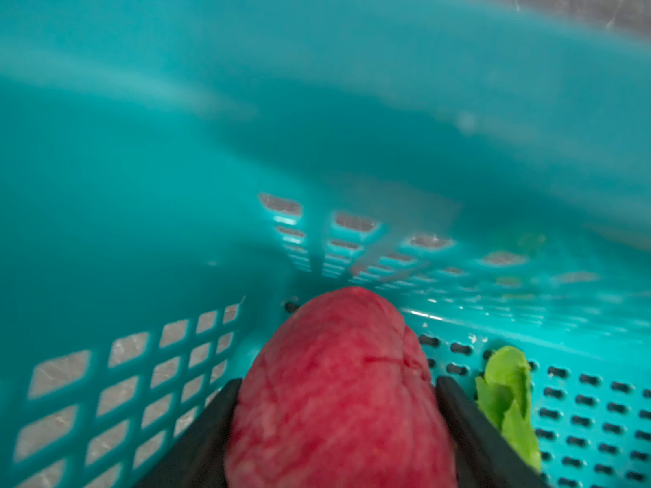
Prompt: What distance is pixel (x=322, y=302) from the camera at in cm?
Response: 8.9 centimeters

Prompt: What distance is pixel (x=624, y=439) from the camera at in cm?
Response: 12.9 centimeters

Prompt: If you measured from the camera, would pixel (x=435, y=307) or pixel (x=389, y=425) be closer?
Response: pixel (x=389, y=425)

Prompt: Which of these is closer to the viewer: pixel (x=329, y=447) or pixel (x=482, y=395)?
Response: pixel (x=329, y=447)

Prompt: From where this photo was taken, how far away is pixel (x=430, y=298) in cm?
Response: 12.8 centimeters

Prompt: Between pixel (x=482, y=395) and pixel (x=322, y=302), what's the distance in cm?
Response: 9.9 centimeters

Prompt: What is the Euclidean distance between pixel (x=624, y=439) and pixel (x=435, y=307) in cm?
Response: 10.8 centimeters

